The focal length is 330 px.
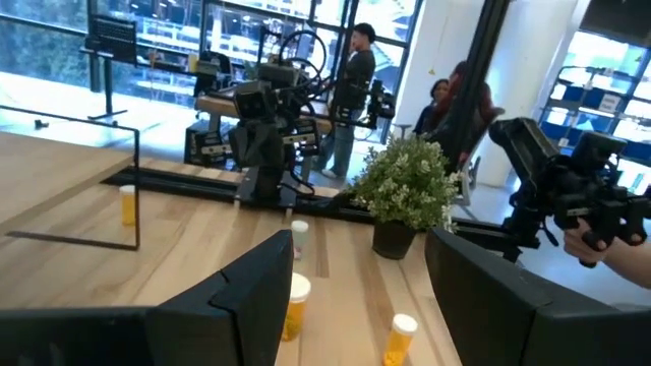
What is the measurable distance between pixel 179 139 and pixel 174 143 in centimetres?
17.8

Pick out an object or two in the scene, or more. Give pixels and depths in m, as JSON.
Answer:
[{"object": "table", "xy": [341, 266], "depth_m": 0.547}]

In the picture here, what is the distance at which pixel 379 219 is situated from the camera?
0.53 meters

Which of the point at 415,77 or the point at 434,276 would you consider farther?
the point at 415,77

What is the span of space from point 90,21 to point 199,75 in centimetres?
126.6

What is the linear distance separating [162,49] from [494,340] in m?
4.36

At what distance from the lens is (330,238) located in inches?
24.78

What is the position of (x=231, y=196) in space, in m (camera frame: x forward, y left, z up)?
(0.689, 0.204, -0.022)

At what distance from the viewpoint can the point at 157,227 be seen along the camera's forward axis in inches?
21.54

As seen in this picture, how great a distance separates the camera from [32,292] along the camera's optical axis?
1.225 ft

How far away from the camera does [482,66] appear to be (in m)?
0.65

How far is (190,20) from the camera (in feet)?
11.74

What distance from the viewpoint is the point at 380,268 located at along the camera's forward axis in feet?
1.85

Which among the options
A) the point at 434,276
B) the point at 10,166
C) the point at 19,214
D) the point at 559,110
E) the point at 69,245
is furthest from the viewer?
the point at 559,110

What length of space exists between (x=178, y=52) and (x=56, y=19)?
4.354 ft

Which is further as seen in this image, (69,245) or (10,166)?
(69,245)

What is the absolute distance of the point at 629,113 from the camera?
3908 millimetres

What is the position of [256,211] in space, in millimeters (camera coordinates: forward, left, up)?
(676, 148, -53)
